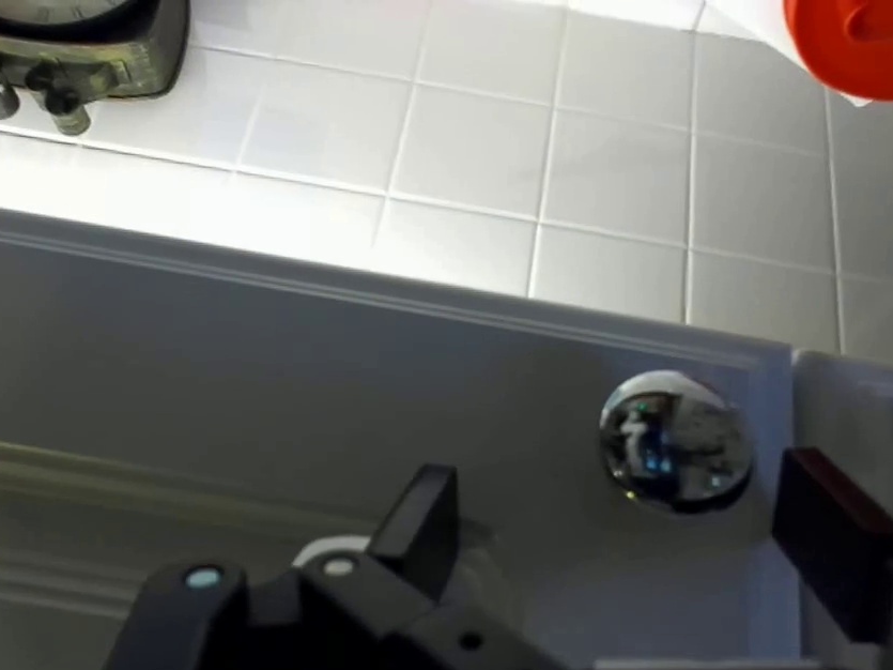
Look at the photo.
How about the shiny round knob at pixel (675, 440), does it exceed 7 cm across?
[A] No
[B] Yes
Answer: [A]
